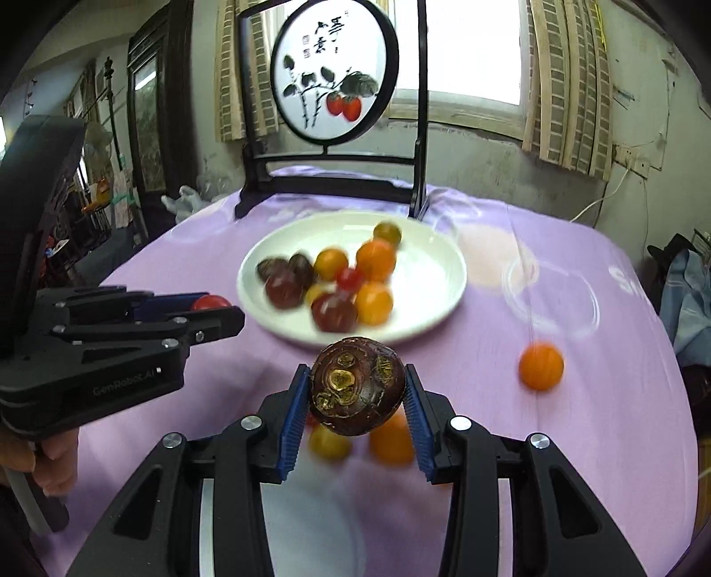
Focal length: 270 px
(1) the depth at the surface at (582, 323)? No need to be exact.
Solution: 24 centimetres
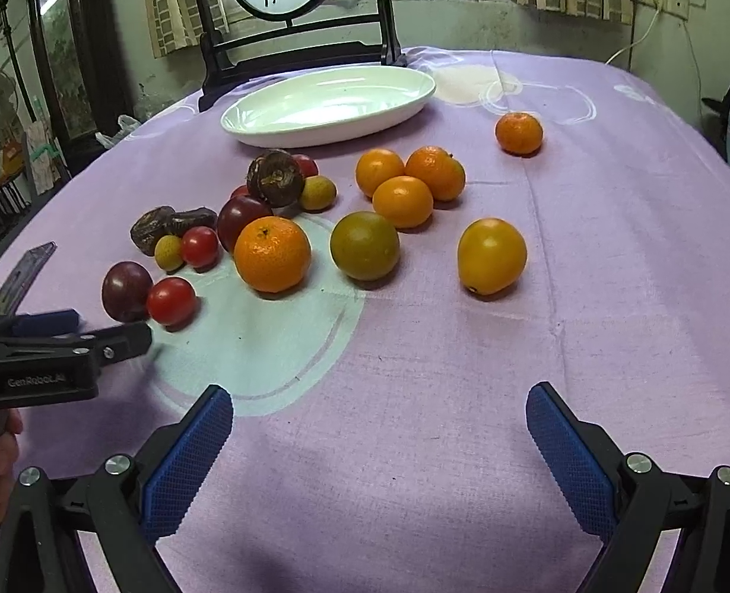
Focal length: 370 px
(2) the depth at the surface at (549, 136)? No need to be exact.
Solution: 30 centimetres
